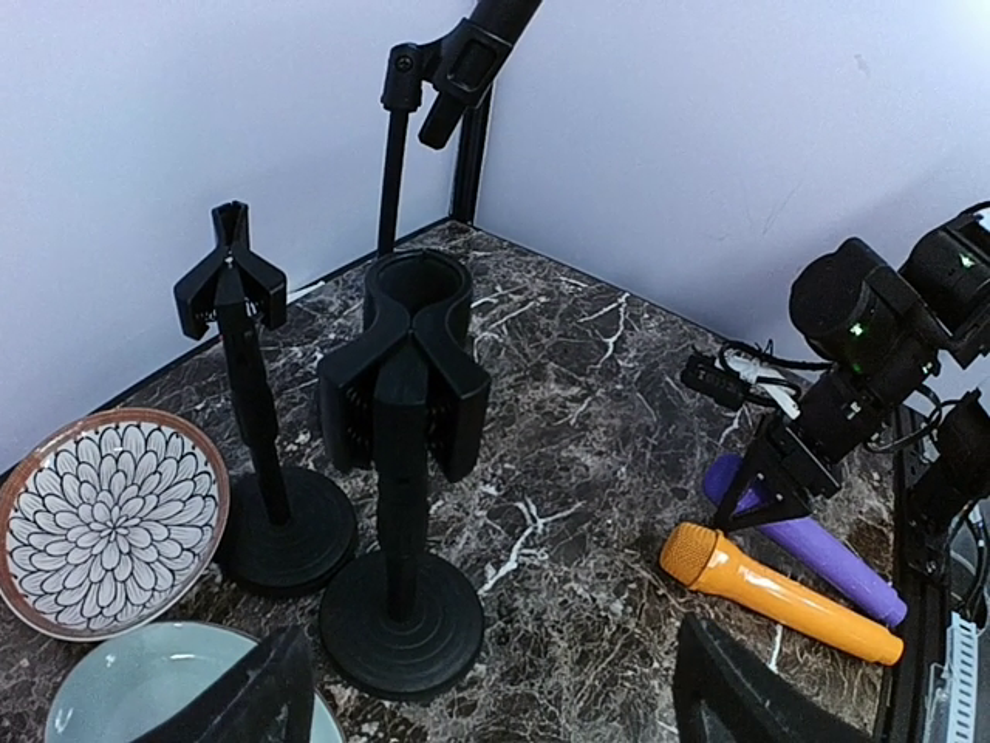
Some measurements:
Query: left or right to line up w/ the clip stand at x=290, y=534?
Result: left
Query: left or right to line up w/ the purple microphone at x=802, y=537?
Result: right
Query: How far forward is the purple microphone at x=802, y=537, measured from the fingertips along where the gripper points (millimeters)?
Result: about 213 millimeters
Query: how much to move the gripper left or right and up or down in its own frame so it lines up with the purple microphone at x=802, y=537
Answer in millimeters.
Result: 252 millimeters right, then 178 millimeters down
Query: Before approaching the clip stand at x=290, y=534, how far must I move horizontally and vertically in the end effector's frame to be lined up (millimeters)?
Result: 138 millimeters left, then 156 millimeters down
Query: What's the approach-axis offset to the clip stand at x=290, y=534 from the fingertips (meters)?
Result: about 0.206 meters
